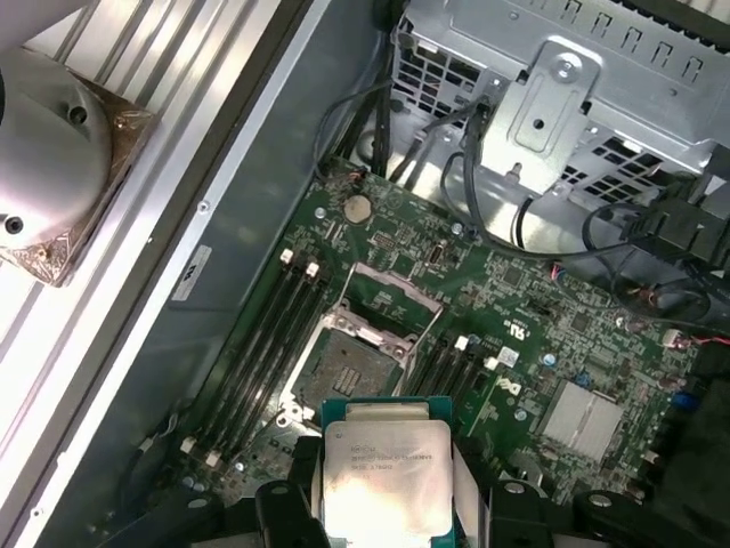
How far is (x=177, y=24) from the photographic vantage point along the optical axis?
0.375 meters

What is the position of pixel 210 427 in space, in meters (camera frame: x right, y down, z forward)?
(-0.108, 0.106, 0.322)

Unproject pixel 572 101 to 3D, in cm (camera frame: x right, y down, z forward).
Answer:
(11.8, -10.0, 25.3)

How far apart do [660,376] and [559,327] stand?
0.262 ft

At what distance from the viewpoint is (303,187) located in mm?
333

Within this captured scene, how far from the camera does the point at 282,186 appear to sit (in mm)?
285

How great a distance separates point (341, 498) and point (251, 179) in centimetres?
15.5

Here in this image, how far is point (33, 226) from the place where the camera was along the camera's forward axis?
331 millimetres

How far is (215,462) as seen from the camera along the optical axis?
30.5cm

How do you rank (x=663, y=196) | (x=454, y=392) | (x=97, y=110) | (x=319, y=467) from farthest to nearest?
1. (x=97, y=110)
2. (x=454, y=392)
3. (x=663, y=196)
4. (x=319, y=467)

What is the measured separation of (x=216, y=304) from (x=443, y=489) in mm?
180

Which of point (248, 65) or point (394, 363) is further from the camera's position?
point (394, 363)

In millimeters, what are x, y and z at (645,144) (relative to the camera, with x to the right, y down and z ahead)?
(161, -76, 254)

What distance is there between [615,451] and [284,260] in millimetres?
269

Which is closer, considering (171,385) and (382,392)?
(171,385)

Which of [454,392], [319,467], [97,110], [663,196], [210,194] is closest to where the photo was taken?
[319,467]

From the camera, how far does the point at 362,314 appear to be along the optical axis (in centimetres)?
32.9

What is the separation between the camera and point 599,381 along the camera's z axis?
0.322 metres

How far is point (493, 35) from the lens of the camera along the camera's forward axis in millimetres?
258

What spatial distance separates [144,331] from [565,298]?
276mm

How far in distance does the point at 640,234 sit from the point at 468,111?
132 millimetres

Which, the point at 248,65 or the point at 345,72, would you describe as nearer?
the point at 248,65

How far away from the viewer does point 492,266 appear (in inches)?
12.97
